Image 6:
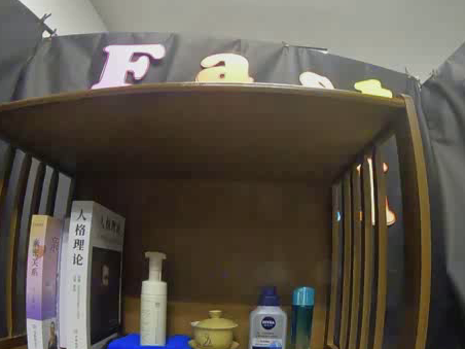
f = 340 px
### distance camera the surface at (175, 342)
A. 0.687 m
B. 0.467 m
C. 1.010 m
B

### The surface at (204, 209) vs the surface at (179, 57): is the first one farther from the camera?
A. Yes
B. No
B

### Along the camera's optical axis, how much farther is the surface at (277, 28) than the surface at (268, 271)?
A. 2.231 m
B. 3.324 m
A

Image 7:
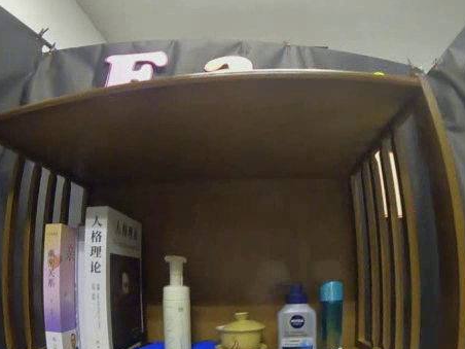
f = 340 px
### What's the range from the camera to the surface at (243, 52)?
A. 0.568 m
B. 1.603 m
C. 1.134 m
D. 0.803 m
B

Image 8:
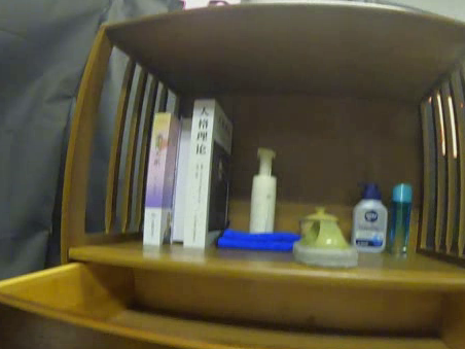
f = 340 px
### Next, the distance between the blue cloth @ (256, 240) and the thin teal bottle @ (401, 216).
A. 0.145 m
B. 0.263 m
B

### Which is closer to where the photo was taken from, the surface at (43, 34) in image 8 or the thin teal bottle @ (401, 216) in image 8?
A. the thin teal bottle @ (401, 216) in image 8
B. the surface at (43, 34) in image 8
A

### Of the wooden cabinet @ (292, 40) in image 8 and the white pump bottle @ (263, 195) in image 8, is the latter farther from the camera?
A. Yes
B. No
A

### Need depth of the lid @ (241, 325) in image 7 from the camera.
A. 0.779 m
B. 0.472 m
B

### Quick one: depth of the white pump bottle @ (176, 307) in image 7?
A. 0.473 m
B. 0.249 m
A

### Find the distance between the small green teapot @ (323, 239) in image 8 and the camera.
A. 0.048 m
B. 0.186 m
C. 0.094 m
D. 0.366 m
D

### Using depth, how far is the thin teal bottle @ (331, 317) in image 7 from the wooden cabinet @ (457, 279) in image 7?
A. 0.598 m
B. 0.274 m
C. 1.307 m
B

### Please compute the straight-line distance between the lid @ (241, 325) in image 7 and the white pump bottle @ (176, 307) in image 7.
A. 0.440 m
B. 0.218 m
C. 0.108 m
C

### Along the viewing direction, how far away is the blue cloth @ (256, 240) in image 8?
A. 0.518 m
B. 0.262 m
A

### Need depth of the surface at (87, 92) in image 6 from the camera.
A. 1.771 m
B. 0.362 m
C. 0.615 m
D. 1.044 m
B

